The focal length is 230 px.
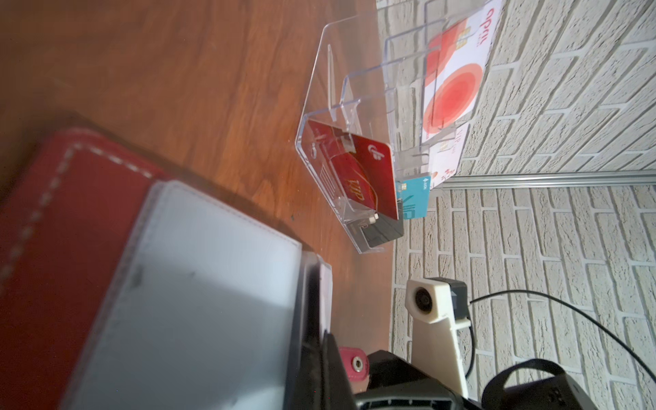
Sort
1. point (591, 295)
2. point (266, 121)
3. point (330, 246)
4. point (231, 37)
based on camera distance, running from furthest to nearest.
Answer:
point (591, 295) → point (330, 246) → point (266, 121) → point (231, 37)

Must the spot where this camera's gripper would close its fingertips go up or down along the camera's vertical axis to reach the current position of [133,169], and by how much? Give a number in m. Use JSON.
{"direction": "up", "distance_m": 0.060}

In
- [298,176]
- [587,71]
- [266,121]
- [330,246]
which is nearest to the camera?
[266,121]

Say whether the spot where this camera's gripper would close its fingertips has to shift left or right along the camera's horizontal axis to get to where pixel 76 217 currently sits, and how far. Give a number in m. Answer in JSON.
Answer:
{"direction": "left", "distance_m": 0.047}

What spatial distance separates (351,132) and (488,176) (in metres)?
0.887

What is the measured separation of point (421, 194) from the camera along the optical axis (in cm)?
24.0

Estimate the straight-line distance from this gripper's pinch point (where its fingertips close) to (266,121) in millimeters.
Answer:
94

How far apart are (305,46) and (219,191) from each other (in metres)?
0.108

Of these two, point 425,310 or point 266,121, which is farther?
point 425,310

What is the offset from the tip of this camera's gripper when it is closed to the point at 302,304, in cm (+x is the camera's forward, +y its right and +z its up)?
(1.4, -0.8, 1.1)

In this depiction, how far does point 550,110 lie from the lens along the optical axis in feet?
1.761

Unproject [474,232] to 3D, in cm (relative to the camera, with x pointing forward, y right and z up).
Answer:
(77.7, 51.9, -6.2)

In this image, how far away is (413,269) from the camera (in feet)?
2.626

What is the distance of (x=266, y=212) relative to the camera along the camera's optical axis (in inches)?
4.14

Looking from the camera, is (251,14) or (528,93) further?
(528,93)

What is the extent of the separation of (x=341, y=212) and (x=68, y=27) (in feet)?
0.578

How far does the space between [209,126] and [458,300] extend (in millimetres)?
218

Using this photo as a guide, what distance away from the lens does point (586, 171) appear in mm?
700

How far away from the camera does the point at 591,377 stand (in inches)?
22.59

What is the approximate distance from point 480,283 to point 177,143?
88.2 centimetres

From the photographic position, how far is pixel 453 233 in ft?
2.616

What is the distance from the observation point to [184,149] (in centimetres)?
6.7

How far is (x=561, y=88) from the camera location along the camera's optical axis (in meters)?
0.486

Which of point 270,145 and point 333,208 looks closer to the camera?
point 270,145

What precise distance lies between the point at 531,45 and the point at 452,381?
0.556m

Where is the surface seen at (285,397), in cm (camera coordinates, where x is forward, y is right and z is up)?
(9.7, -1.5, -7.3)

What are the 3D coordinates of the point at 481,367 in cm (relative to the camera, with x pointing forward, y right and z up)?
(65.4, 46.1, -41.2)
